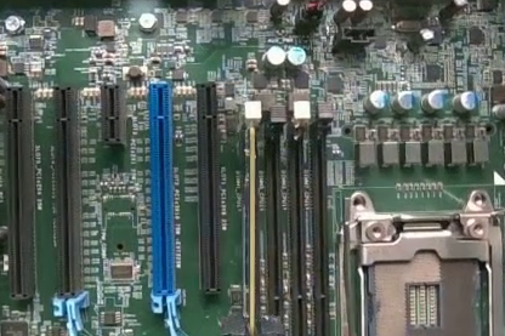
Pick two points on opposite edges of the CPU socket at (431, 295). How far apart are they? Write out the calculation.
Actual size ≈ 7.5 cm
Opposite edges: (344, 297), (504, 295)
Size in pixels = √((504 − 344)² + (297 − 295)²) = 160 px
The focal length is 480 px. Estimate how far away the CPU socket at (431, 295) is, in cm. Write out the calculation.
Distance from the camera = focal length × actual size ÷ size in pixels = 480 × 7.5 ÷ 160 = 22.5 cm
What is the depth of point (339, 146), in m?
0.215
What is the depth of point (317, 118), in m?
0.199
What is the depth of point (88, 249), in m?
0.210
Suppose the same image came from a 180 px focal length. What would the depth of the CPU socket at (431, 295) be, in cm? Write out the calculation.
Distance from the camera = focal length × actual size ÷ size in pixels = 180 × 7.5 ÷ 160 = 8.4 cm
